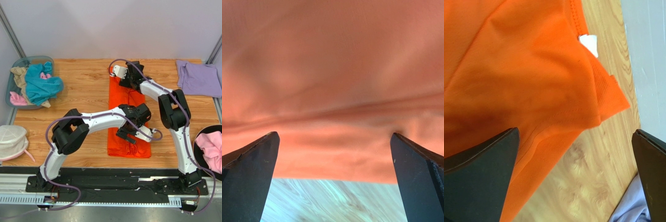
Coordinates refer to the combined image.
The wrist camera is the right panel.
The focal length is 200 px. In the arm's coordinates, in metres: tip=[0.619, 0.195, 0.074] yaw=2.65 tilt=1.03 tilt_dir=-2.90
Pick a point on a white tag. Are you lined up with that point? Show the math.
White tag: at (588, 45)
Going straight down, the gripper lands at: (538, 122)
Error right in the picture ≈ 0.070 m
Error up in the picture ≈ 0.067 m
Picture right, in the arm's axes = (cos(yaw), sin(yaw)) = (cos(2.65), sin(2.65)) = (-0.882, 0.472)
Picture up, in the arm's axes = (-sin(yaw), cos(yaw)) = (-0.472, -0.882)
Move = error right × picture right + error up × picture up = 0.070 × (-0.882, 0.472) + 0.067 × (-0.472, -0.882) = (-0.093, -0.026) m
Goal = tip + move = (0.619, 0.195) + (-0.093, -0.026) = (0.526, 0.169) m
Distance to move = √((-0.093)² + (-0.026)²) = 0.097 m
Lined up (within 0.02 m)? 0.097 ≥ 0.02, so no
